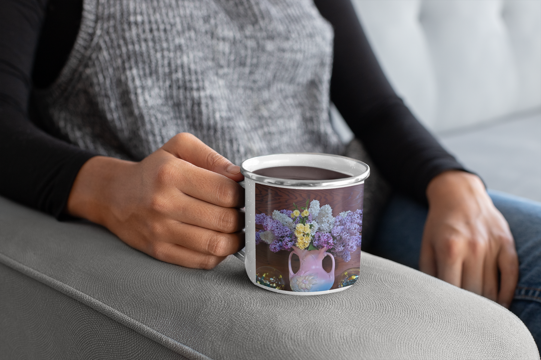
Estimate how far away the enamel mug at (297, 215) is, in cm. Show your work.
Endpoints: (305, 153), (305, 294)
True size ~ 13.3 cm
Size in the image = 294 - 153 = 141 px
Focal length ~ 420 px
Depth = focal length * true size / size in the image = 420 * 13.3 / 141 = 39.6 cm
